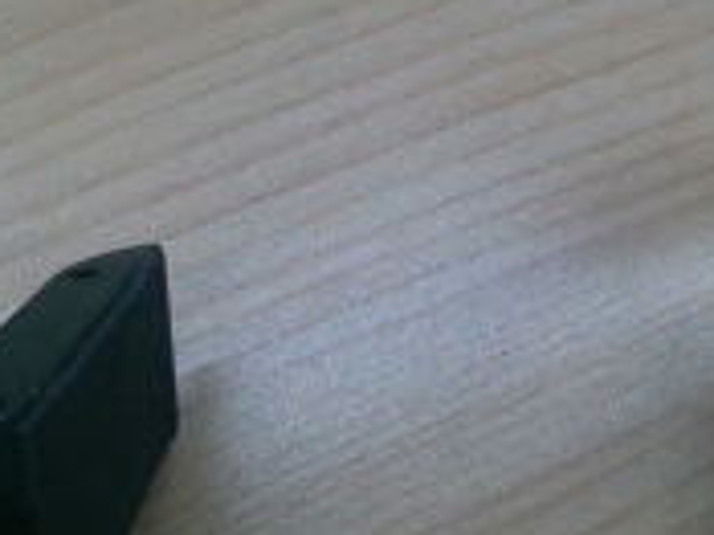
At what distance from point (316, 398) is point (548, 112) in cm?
5.4

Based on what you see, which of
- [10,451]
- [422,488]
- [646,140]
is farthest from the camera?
[646,140]

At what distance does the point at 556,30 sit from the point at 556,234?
36mm

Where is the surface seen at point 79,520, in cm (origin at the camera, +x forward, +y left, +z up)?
(7.4, 2.3, -2.1)

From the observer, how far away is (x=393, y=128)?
12.7 cm

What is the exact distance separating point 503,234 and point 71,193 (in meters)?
0.059

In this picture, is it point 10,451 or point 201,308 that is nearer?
point 10,451

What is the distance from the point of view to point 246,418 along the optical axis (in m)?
0.108

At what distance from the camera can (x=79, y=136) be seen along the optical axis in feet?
0.417

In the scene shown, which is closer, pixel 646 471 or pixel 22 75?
pixel 646 471

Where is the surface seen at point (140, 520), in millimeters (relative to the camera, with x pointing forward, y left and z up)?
(103, 25, -29)

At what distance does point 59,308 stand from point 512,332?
5.6cm

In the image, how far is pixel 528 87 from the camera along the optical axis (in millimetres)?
130

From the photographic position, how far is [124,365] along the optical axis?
82mm

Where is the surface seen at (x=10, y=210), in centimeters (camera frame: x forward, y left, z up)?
(12.2, 4.7, 0.8)

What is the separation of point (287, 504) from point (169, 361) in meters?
0.022

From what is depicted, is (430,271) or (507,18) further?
(507,18)

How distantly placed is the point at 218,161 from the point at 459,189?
0.034 m

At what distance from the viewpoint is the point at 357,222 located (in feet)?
0.393

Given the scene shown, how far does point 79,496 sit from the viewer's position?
0.074 metres

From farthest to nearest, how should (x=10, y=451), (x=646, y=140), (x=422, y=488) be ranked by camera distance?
(x=646, y=140) → (x=422, y=488) → (x=10, y=451)

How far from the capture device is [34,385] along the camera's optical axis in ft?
0.226

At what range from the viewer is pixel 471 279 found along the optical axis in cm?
11.6
